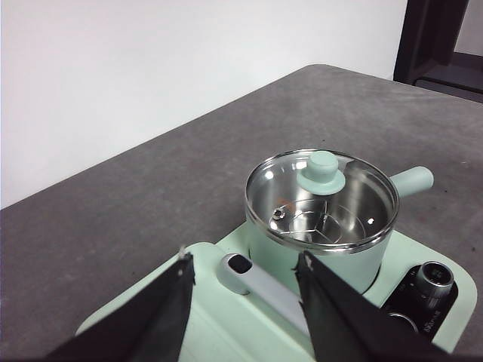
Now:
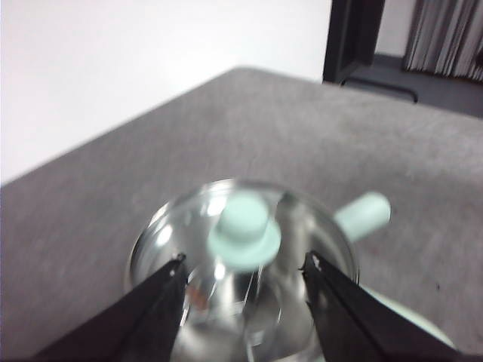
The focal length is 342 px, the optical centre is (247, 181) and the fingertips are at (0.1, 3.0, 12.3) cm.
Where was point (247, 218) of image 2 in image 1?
[324, 164]
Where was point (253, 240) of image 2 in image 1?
[327, 180]
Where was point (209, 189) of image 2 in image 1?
[295, 153]
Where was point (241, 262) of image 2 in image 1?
[318, 191]
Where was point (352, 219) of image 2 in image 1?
[401, 183]
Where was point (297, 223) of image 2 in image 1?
[357, 182]
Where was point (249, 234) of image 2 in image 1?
[325, 174]
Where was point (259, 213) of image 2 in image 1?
[332, 162]
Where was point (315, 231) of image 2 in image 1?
[370, 186]
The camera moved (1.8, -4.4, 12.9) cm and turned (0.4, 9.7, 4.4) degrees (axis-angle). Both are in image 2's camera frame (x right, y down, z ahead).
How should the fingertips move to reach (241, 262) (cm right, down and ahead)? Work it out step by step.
In image 1: (318, 191)
Lens distortion: small
With the camera's turn undone = (318, 191) rotated by (-0.4, -9.7, -4.4) degrees = (260, 190)
Parallax in y = 190 - 262 = -72 px
Pixels from centre = 190 - 181 = 9 px
Depth = (focal length * move down - pixels from centre * move ahead) / parallax = (342 * (-4.4) - 9 * 12.9) / (-72) = (-1504.8 - 116.1) / (-72) = -1620.9 / (-72) = 22.5 cm
Right of the camera = (x - centre x) * depth / focal length = (241 - 247) * 22.5 / 342 = -0.4 cm
Down from the camera = (y - centre y) * depth / focal length = (262 - 181) * 22.5 / 342 = 5.3 cm
Offset = (right, down, depth) - fingertips = (-0.4, 5.3, 22.5) - (0.1, 3.0, 12.3) = (-0.5, 2.3, 10.2) cm
Would closing now pinch that exact spot? no
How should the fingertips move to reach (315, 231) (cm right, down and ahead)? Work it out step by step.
In image 1: (370, 186)
Lens distortion: small
With the camera's turn undone = (370, 186) rotated by (-0.4, -9.7, -4.4) degrees = (308, 181)
Parallax in y = 181 - 231 = -50 px
Pixels from centre = 181 - 181 = 0 px
Depth = (focal length * move down - pixels from centre * move ahead) / parallax = (342 * (-4.4) - 0 * 12.9) / (-50) = (-1504.8 - 0) / (-50) = -1504.8 / (-50) = 30.1 cm
Right of the camera = (x - centre x) * depth / focal length = (315 - 247) * 30.1 / 342 = 6.0 cm
Down from the camera = (y - centre y) * depth / focal length = (231 - 181) * 30.1 / 342 = 4.4 cm
Offset = (right, down, depth) - fingertips = (6.0, 4.4, 30.1) - (0.1, 3.0, 12.3) = (5.9, 1.4, 17.8) cm
Would closing now pinch that exact spot? no
